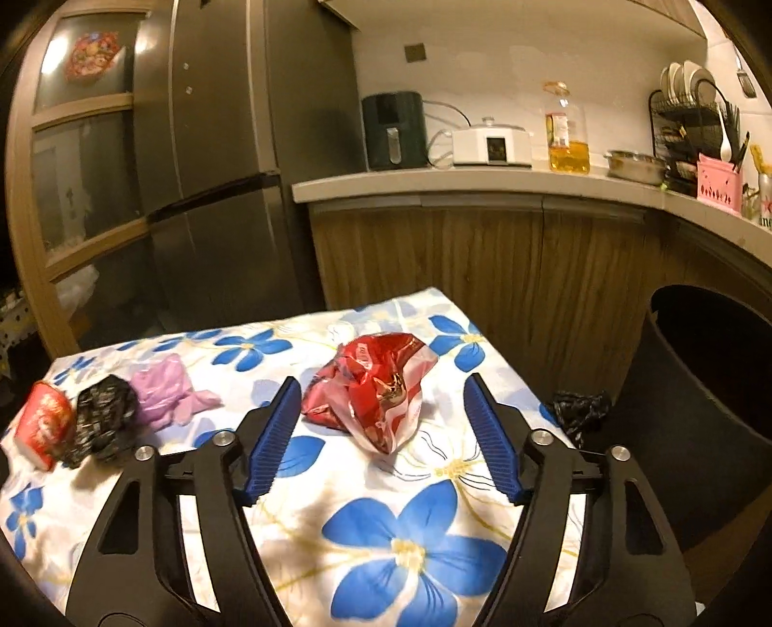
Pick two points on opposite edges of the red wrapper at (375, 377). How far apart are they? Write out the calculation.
Actual size ≈ 7.3 cm
Endpoints: (349, 433), (398, 332)
Apparent size = √((398 - 349)² + (433 - 332)²) = 112 px
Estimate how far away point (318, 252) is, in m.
0.829
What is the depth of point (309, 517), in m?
0.128
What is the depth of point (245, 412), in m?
0.208
